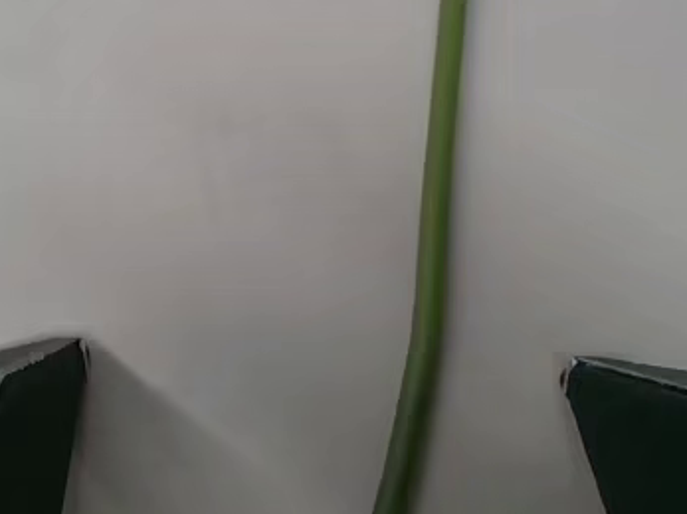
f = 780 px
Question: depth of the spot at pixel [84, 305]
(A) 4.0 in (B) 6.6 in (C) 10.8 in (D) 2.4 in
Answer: (A)

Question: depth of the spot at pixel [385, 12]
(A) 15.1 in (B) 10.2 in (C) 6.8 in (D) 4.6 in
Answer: (D)

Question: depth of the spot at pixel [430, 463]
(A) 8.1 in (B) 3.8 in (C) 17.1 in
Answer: (B)

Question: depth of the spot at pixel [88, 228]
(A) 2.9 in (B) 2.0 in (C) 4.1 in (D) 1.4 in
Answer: (C)

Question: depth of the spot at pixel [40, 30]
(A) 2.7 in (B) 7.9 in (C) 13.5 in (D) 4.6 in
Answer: (D)

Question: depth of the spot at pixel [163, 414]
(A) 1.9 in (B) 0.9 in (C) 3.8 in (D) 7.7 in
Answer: (C)

